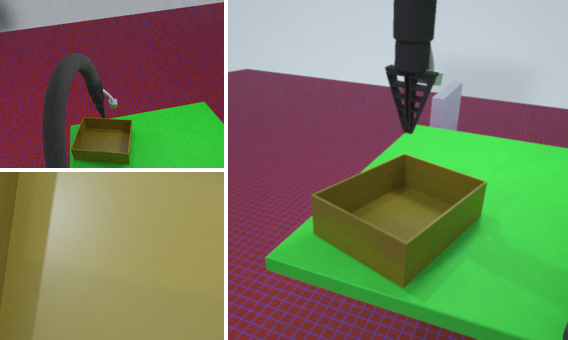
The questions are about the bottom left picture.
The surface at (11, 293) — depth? 27.5 centimetres.
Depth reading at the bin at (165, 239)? 25.6 centimetres.
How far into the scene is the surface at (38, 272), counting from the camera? 27.0 centimetres.
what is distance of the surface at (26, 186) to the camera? 26.1 centimetres.
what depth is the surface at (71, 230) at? 26.3 centimetres.
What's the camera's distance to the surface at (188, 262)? 25.7 centimetres.
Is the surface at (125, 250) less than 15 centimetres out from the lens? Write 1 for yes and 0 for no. 0
